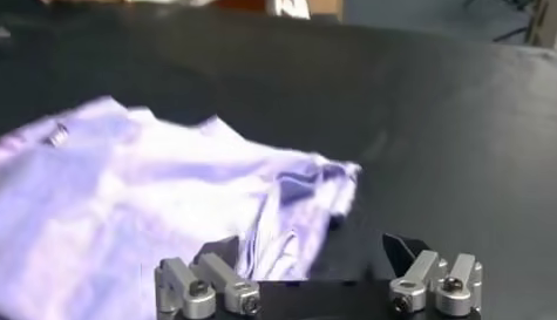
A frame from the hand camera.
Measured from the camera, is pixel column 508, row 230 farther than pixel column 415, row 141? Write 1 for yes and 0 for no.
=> 0
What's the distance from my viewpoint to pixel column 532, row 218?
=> Approx. 10.9 inches.
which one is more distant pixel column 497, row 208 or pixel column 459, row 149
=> Pixel column 459, row 149.
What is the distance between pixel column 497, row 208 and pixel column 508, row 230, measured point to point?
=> Approx. 0.9 inches.
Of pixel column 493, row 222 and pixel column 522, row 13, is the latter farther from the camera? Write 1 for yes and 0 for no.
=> 1
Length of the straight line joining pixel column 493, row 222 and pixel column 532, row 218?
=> Approx. 1.1 inches.
